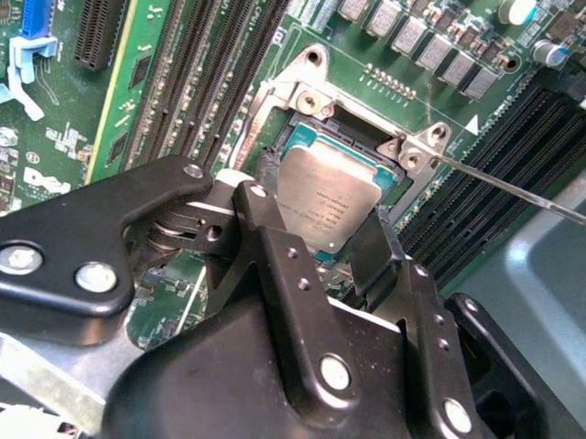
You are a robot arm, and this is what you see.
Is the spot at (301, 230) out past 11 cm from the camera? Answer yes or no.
Yes
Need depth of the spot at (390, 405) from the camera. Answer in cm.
7.0 cm
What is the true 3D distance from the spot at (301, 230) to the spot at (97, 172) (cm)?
8.0 cm
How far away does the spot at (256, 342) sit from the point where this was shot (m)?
0.067 m
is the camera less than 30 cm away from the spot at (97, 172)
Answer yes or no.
Yes
